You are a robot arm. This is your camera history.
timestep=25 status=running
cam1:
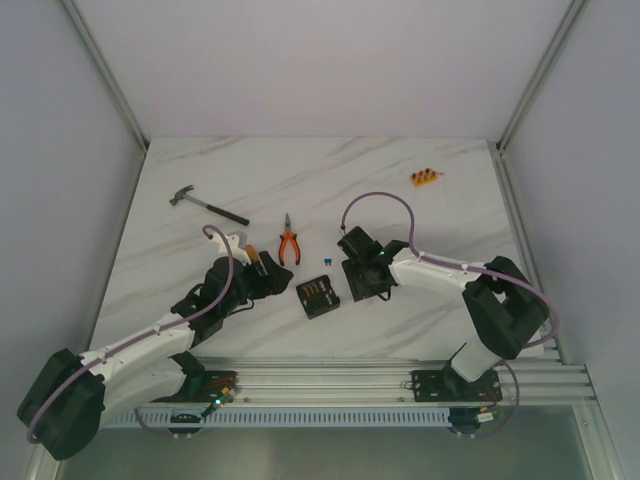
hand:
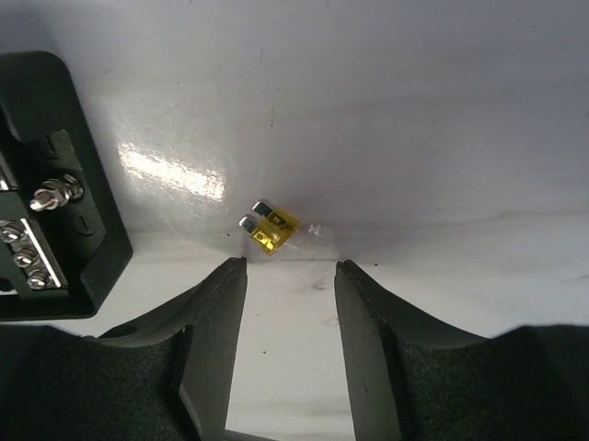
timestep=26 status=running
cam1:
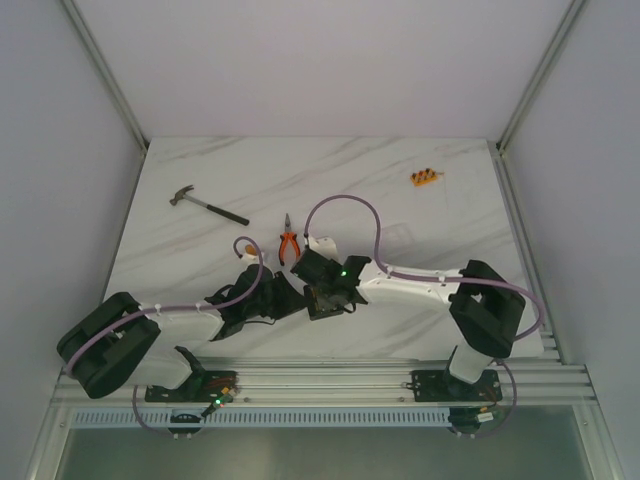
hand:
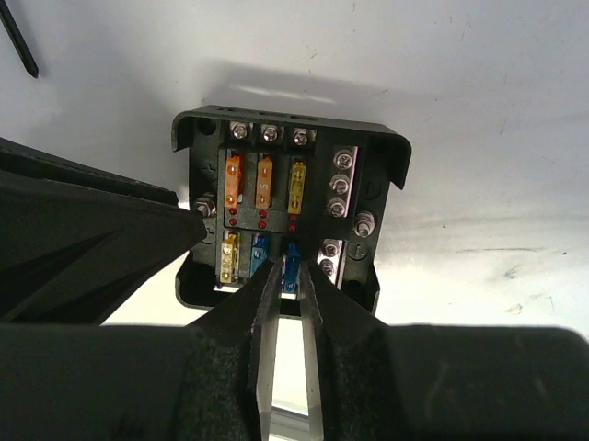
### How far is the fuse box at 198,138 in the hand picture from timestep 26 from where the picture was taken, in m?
Around 0.149 m

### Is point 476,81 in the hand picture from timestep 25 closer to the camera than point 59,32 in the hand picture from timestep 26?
Yes

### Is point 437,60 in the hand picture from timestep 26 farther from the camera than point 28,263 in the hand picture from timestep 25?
Yes

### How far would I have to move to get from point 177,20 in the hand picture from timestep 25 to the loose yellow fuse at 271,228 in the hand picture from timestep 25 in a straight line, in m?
Around 0.078 m

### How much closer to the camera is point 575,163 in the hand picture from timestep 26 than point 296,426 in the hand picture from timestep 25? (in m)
0.058 m

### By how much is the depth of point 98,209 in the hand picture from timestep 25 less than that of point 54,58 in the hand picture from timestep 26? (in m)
0.028 m

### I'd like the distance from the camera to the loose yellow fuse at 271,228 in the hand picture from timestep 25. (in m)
Around 0.144 m

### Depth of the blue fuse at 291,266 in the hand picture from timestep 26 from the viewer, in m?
Around 0.158 m

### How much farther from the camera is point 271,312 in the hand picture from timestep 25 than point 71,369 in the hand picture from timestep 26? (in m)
0.143 m

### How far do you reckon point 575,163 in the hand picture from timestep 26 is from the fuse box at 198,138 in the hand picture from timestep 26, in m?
Around 0.171 m

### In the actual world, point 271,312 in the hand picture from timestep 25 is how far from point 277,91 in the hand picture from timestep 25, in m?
Around 0.102 m

